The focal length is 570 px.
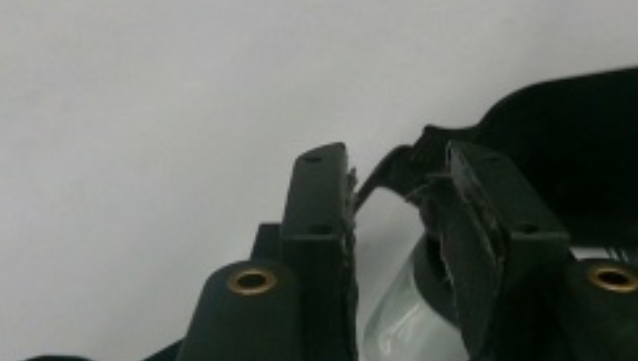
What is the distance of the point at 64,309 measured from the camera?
0.215m

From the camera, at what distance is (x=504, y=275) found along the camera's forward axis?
0.077 m

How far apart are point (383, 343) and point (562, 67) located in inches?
9.39

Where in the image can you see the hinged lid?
(612, 154)

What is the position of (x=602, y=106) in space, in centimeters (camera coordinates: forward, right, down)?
(15.5, 7.9, -2.1)

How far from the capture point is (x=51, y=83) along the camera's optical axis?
0.279m

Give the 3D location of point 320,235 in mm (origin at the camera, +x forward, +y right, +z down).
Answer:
(81, 0, 8)

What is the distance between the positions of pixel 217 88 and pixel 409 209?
0.377ft

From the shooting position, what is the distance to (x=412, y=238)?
0.262 metres

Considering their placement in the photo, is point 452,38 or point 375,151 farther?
point 452,38

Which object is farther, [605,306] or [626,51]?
[626,51]

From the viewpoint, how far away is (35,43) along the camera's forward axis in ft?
0.957

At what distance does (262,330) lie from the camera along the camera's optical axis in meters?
0.065

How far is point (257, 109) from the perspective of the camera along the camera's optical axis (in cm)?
29.2

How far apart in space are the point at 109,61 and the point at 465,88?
0.637 ft

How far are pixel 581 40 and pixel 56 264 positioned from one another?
1.144 feet

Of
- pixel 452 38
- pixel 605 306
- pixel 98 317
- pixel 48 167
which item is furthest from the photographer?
pixel 452 38

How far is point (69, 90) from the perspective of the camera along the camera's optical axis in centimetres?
27.8
